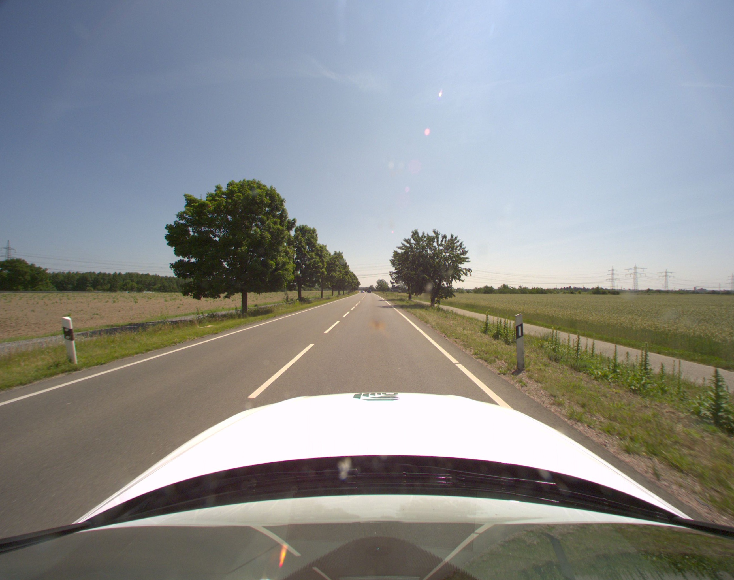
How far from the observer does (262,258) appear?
20428 mm

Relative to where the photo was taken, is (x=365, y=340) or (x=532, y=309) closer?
(x=365, y=340)

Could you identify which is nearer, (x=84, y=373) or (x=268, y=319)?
(x=84, y=373)

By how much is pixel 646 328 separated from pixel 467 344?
444 inches

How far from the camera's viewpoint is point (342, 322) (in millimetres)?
12720

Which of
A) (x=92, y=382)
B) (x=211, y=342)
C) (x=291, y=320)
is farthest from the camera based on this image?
(x=291, y=320)

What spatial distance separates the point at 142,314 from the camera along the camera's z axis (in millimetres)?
25545

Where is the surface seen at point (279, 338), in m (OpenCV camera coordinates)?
(-3.01, 1.59, 8.92)

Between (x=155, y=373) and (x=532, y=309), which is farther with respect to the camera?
(x=532, y=309)

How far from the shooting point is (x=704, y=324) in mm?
11556

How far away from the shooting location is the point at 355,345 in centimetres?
758

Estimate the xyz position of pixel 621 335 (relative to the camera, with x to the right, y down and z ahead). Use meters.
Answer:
(12.50, 2.33, 13.76)

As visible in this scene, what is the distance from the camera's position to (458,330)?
33.8 ft

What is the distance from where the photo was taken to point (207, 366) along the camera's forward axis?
559 cm

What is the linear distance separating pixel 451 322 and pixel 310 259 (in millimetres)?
23505

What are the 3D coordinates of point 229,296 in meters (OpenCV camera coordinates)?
(-10.03, 0.53, 19.34)

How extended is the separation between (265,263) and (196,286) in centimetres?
475

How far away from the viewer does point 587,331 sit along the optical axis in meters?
15.1

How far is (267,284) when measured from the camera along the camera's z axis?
1974 cm

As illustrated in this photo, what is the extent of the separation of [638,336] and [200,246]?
991 inches

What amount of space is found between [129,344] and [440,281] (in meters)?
23.3

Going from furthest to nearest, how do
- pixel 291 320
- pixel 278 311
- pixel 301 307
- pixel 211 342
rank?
pixel 301 307
pixel 278 311
pixel 291 320
pixel 211 342

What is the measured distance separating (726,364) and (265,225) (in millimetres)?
21852
